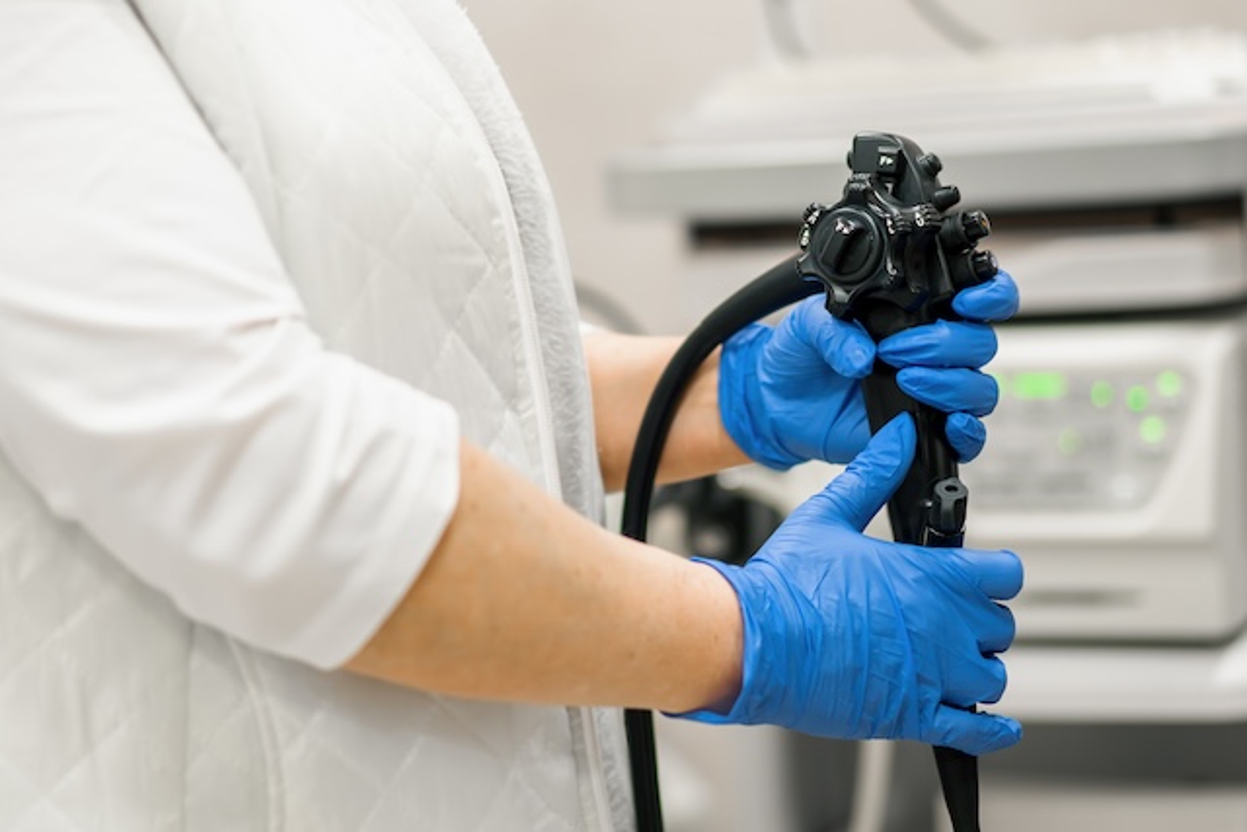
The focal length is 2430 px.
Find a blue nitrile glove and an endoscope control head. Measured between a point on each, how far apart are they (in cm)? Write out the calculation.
Blue nitrile glove: pixel (871, 622), depth ~ 111.8 cm
Endoscope control head: pixel (893, 238), depth ~ 112.7 cm
Offset in the image plane ~ 17.7 cm
Depth offset = 112.7 - 111.8 = 0.9 cm
Distance = sqrt(offset in the image plane**2 + depth offset**2) = sqrt(17.7**2 + 0.9**2) = 17.7 cm
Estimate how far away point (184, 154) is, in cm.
100.9
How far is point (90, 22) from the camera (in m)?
1.02
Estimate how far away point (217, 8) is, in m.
1.08
